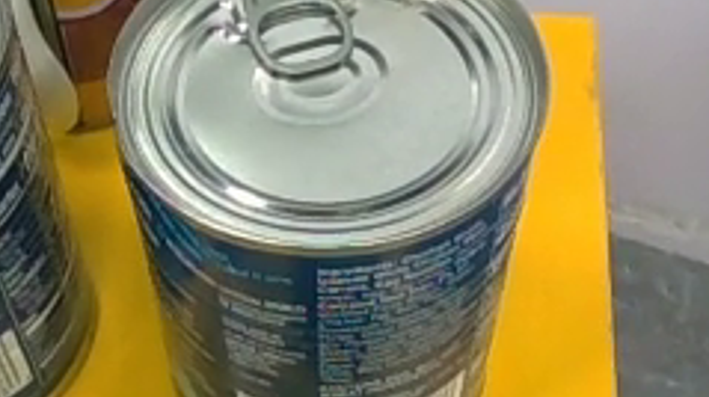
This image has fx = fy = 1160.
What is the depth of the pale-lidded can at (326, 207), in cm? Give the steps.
Physical span ≈ 7.4 cm
Edges: (134, 207), (520, 207)
Apparent span = 520 - 134 = 386 px
Depth = focal length × physical span / apparent span = 1160 × 7.4 / 386 = 22.2 cm
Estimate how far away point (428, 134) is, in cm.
22.1
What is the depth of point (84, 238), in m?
0.34
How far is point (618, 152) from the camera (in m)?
0.72
